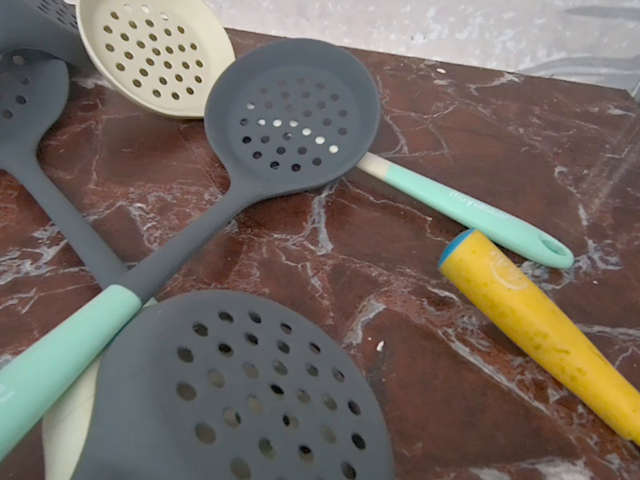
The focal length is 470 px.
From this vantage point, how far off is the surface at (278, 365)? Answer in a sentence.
The camera is separated from the surface at (278, 365) by 6.2 inches.

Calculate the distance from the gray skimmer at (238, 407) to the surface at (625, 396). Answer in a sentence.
The 3D distance between the gray skimmer at (238, 407) and the surface at (625, 396) comes to 6.4 inches.

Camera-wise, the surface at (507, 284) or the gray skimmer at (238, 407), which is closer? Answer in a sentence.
Between the gray skimmer at (238, 407) and the surface at (507, 284), the nearer to the camera turns out to be the gray skimmer at (238, 407).

